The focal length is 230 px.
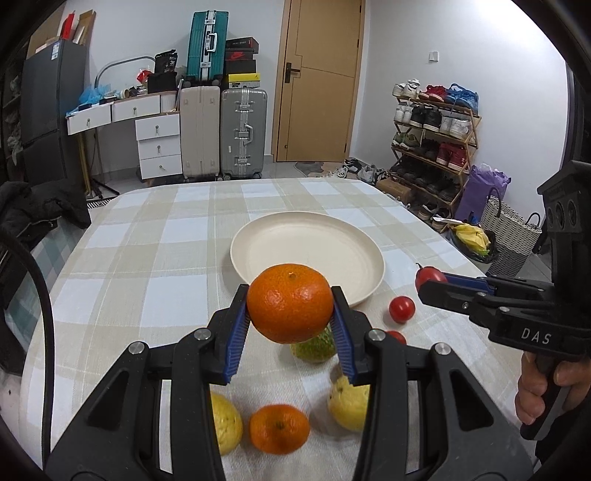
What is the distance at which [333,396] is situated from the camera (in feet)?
0.409

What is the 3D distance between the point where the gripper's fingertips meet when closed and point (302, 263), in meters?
0.167

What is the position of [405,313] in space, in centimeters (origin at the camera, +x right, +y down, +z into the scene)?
(12.3, 8.7, 20.7)

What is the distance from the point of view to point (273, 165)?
2.360 meters

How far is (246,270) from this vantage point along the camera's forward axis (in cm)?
26.8

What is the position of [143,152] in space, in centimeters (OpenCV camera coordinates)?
(-113.6, -60.9, 142.6)

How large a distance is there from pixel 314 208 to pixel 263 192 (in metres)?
0.122

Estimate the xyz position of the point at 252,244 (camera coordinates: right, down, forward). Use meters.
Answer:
(-0.051, 0.018, 0.314)

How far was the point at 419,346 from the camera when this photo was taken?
0.625 feet

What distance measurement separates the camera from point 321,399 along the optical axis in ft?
0.486

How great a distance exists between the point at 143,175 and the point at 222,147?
697 millimetres

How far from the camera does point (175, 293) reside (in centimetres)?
23.0

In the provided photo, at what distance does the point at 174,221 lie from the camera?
36.1 centimetres

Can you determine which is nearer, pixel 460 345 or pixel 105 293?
pixel 460 345

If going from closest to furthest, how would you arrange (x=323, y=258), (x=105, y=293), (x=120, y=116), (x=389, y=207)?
(x=105, y=293)
(x=323, y=258)
(x=389, y=207)
(x=120, y=116)

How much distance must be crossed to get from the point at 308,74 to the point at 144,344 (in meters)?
2.608

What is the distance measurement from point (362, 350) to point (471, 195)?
1473mm

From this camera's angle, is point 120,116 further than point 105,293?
Yes

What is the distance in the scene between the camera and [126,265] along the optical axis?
0.253m

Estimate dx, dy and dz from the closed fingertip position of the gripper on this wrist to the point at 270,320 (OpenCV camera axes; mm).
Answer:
(-8, 3, -39)

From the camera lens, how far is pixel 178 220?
36.5 centimetres

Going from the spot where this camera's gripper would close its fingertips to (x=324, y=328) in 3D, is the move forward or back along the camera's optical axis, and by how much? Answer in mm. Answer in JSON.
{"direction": "back", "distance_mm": 32}

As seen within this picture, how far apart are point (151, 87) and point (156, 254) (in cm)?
173.4

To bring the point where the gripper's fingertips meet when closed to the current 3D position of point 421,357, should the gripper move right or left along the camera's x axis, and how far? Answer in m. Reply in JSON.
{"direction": "right", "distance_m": 0.050}

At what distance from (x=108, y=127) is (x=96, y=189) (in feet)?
2.032

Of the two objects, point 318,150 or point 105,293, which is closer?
point 105,293

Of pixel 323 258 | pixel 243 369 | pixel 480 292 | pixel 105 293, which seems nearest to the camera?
pixel 480 292
